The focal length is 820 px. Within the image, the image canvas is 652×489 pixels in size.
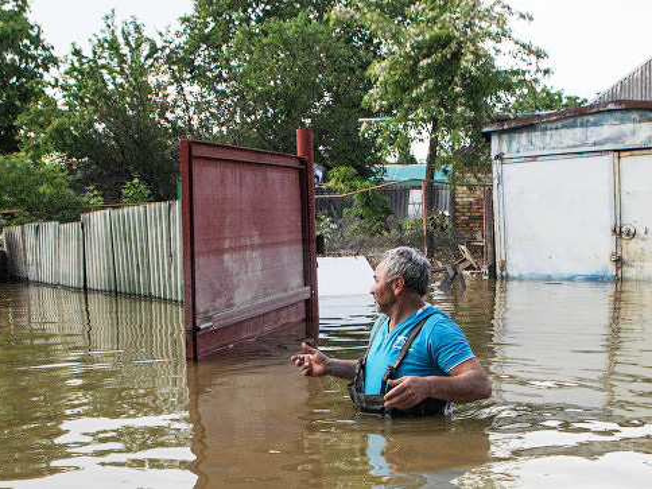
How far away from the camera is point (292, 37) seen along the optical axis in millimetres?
27795

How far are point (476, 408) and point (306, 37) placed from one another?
79.4 feet

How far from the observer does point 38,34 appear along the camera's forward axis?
132 ft

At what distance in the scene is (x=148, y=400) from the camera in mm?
5815

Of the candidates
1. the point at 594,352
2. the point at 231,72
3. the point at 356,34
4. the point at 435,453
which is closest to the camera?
the point at 435,453

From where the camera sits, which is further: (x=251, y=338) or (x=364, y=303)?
(x=364, y=303)

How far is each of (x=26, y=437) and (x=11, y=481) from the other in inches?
35.8

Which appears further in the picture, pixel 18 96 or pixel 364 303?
pixel 18 96

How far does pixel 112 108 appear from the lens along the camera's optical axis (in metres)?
28.6

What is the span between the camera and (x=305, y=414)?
209 inches

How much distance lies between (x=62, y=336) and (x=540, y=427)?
263 inches

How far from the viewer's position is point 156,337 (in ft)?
30.9

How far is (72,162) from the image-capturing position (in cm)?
2984

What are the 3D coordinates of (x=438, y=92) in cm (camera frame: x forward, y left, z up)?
(2043, -281, 381)

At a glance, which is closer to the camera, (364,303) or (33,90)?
(364,303)

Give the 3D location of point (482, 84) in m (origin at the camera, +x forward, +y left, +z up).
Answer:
(19.94, -3.84, 3.92)

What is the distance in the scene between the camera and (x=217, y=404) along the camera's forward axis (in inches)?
223

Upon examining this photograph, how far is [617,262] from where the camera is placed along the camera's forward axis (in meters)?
14.6

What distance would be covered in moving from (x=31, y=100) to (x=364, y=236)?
747 inches

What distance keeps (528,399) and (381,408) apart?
122 cm

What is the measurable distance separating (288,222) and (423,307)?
17.5ft

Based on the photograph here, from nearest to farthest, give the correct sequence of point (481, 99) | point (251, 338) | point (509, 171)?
point (251, 338), point (509, 171), point (481, 99)

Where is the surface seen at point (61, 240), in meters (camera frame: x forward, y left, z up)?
(18.31, 5.81, 0.09)
